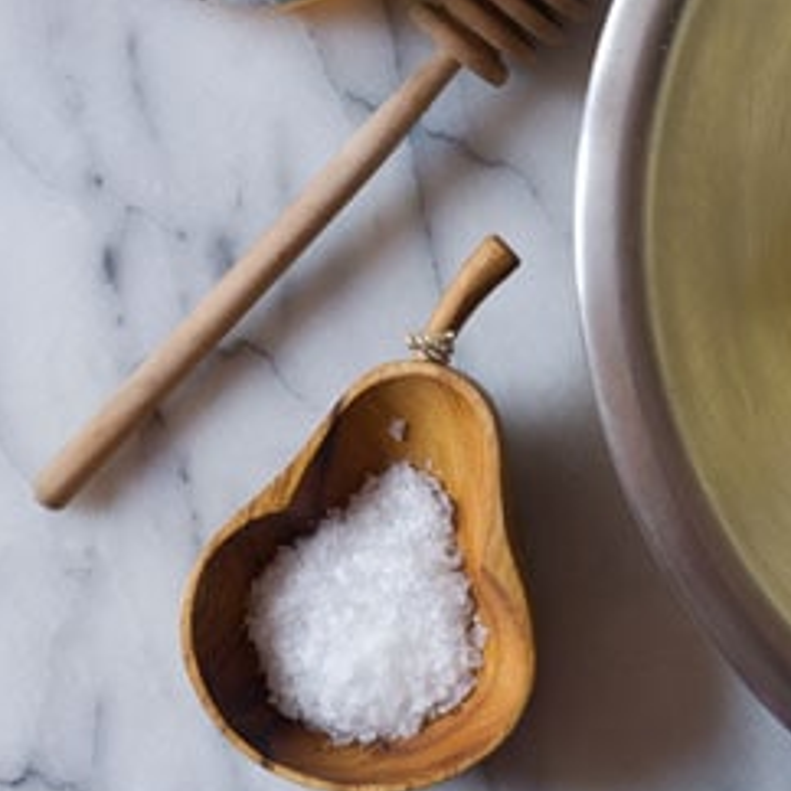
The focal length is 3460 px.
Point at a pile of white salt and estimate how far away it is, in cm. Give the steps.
Location: (370, 616)
Edge pixels: (331, 737), (416, 472)
Size in the image = √((416 − 331)² + (737 − 472)²) = 278 px
Physical size ≈ 5.3 cm
Depth = focal length × physical size ÷ size in the image = 3460 × 5.3 ÷ 278 = 66.0 cm
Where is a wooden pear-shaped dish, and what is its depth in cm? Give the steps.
Location: (315, 491)
Edge pixels: (308, 786), (491, 236)
Size in the image = √((491 − 308)² + (786 − 236)²) = 580 px
Physical size ≈ 11.1 cm
Depth = focal length × physical size ÷ size in the image = 3460 × 11.1 ÷ 580 = 66.2 cm
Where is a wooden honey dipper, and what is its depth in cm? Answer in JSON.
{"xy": [465, 27], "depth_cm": 66.7}
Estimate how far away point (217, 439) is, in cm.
68.6
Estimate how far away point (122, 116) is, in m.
0.690
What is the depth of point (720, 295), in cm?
61.7
